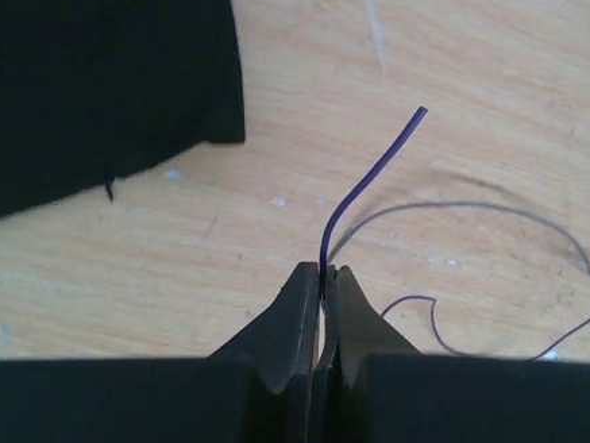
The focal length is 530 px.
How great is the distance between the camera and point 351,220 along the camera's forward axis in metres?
0.349

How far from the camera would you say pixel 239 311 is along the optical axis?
316mm

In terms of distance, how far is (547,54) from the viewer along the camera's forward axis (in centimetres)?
42.8

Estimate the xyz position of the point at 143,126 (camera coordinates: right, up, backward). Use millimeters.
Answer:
(-83, 52, -293)

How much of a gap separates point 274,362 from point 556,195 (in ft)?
1.294

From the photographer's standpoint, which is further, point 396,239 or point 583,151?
point 583,151

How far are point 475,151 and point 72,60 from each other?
27.7 cm

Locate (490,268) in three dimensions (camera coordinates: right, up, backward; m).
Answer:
(0.143, -0.034, -0.379)

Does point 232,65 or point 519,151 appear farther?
point 519,151

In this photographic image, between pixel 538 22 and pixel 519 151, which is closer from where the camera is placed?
pixel 519 151

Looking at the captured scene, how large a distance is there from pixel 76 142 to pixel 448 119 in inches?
10.00

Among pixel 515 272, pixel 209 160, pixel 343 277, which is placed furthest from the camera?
pixel 515 272

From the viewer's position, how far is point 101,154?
0.290m

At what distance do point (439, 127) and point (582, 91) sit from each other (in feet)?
0.505

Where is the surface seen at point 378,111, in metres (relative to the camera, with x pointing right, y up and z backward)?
(0.059, 0.077, -0.368)

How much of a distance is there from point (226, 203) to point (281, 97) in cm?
8.0

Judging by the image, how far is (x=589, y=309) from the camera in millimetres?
402

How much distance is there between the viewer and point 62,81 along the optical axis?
0.881 ft

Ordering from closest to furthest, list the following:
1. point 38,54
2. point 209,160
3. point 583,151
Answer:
point 38,54 < point 209,160 < point 583,151

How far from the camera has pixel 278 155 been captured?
340 mm

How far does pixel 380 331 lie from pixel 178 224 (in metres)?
0.236

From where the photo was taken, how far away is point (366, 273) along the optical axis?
347 millimetres

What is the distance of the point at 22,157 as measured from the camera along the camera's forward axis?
27.1cm
